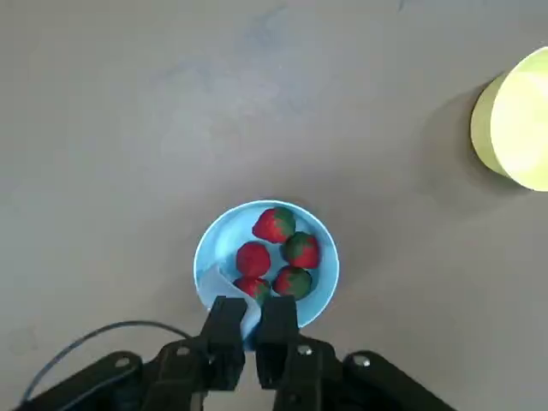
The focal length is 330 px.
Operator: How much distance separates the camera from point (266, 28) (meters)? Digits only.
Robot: 0.285
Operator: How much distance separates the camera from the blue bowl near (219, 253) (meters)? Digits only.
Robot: 0.300
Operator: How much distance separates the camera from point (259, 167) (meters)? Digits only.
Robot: 0.304
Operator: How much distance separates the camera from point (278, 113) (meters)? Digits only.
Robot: 0.297
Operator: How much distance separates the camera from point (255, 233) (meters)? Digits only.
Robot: 0.296
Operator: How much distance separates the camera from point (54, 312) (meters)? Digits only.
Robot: 0.314
